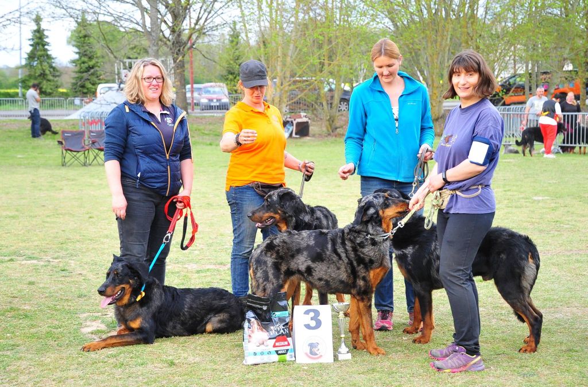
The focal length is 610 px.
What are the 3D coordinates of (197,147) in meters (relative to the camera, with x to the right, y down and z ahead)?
(-3.36, -1.59, 21.34)

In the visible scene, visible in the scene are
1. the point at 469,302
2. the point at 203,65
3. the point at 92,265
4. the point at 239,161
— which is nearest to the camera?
the point at 469,302

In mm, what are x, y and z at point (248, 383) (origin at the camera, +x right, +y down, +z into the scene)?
(-266, 1123, 3605)

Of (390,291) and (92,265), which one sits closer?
(390,291)

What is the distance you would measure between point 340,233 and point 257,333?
2.96 feet

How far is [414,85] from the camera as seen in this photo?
462cm

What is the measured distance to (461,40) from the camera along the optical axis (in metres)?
23.9

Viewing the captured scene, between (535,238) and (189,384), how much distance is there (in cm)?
529

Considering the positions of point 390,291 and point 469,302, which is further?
point 390,291

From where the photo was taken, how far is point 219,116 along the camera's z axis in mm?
27828

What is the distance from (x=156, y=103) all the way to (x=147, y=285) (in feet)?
4.39

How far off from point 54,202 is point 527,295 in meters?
8.85

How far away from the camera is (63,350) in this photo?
420cm

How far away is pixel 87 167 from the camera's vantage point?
53.8ft

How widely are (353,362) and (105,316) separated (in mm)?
2189

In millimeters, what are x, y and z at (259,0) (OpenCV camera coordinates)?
(-1270, -7040, 22328)

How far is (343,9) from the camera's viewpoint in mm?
23484

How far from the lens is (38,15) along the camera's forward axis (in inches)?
803

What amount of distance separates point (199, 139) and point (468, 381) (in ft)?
66.6

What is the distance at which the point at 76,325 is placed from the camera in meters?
4.76

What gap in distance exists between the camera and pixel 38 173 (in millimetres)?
14805

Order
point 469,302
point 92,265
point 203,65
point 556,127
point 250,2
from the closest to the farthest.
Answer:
point 469,302
point 92,265
point 556,127
point 250,2
point 203,65

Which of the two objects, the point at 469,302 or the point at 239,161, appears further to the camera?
the point at 239,161
